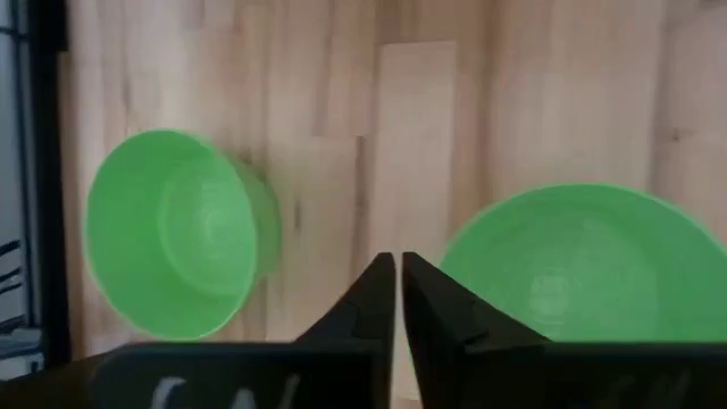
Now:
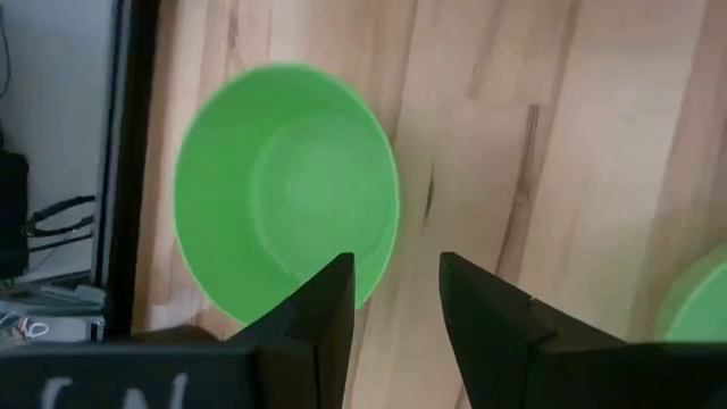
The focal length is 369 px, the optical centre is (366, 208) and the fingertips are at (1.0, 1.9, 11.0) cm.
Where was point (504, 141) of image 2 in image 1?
[344, 166]
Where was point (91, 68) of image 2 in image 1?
out of view
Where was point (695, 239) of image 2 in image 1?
[474, 215]
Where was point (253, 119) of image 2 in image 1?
[150, 169]
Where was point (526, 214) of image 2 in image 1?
[365, 219]
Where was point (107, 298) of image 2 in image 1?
[42, 336]
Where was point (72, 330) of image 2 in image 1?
[10, 371]
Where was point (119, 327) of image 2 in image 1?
[59, 360]
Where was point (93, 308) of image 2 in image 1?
[30, 347]
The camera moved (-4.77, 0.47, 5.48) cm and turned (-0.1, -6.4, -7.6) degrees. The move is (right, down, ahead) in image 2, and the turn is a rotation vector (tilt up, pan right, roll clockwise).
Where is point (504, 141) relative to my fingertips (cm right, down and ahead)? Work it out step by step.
In image 1: (344, 166)
Lens distortion: small
With the camera's turn undone = (344, 166) rotated by (0.1, 6.4, 7.6) degrees = (391, 166)
Disparity in x = 391 - 504 = -113 px
Pixels from centre = 391 - 366 = 25 px
Depth = (focal length * move right - pixels from centre * move ahead) / disparity = (369 * (-4.77) - 25 * 5.48) / (-113) = (-1760.13 - 137) / (-113) = -1897.13 / (-113) = 16.8 cm
Right of the camera = (x - centre x) * depth / focal length = (504 - 366) * 16.8 / 369 = 6.3 cm
Down from the camera = (y - centre y) * depth / focal length = (141 - 208) * 16.8 / 369 = -3.1 cm
From the fingertips = (right, down, depth) - fingertips = (6.3, -3.1, 16.8) - (1.0, 1.9, 11.0) = (5.3, -5.0, 5.8) cm
Would closing now pinch that exact spot? no
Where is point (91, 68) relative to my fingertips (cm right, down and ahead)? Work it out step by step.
In image 1: out of view, so can't triangulate
Depth by eye: about 24.7 cm
Right of the camera: about -18.7 cm
Down from the camera: about -9.5 cm
From the fingertips = (right, down, depth) - fingertips = (-18.7, -9.5, 24.7) - (1.0, 1.9, 11.0) = (-19.7, -11.4, 13.7) cm
Would closing now pinch that exact spot? no
